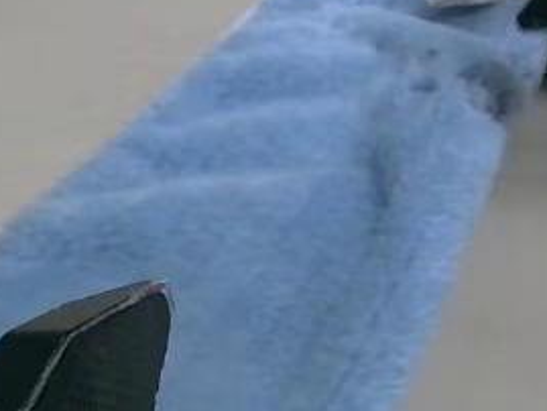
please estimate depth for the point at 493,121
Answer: 244 mm
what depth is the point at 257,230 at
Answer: 208 mm
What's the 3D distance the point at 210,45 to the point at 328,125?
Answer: 79 mm
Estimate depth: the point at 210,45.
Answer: 304 mm
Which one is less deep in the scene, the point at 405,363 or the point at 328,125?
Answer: the point at 405,363
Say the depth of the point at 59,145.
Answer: 254 mm
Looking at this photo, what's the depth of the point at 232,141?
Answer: 237 mm
